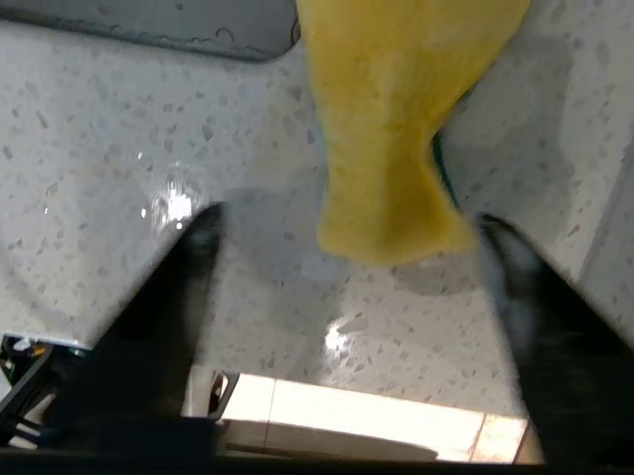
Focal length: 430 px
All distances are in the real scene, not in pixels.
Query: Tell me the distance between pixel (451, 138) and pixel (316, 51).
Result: About 0.048 m.
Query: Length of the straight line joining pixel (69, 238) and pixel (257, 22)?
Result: About 0.091 m.
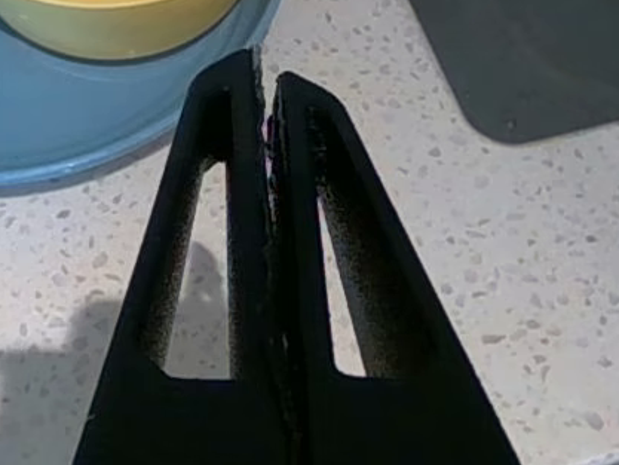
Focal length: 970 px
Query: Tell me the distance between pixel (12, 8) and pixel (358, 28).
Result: About 0.125 m.
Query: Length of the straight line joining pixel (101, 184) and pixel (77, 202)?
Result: About 0.010 m.
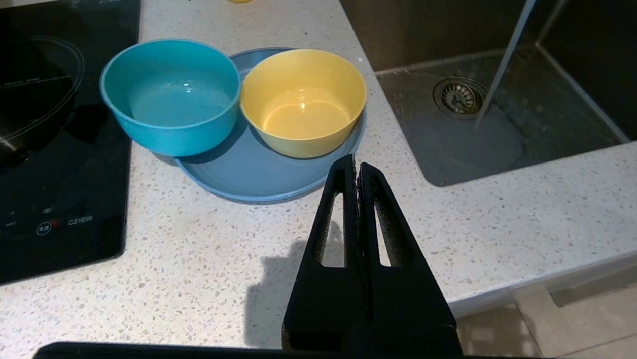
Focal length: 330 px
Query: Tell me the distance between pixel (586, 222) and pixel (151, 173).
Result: About 0.410 m.
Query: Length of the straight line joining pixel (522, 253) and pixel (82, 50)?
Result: About 0.549 m.
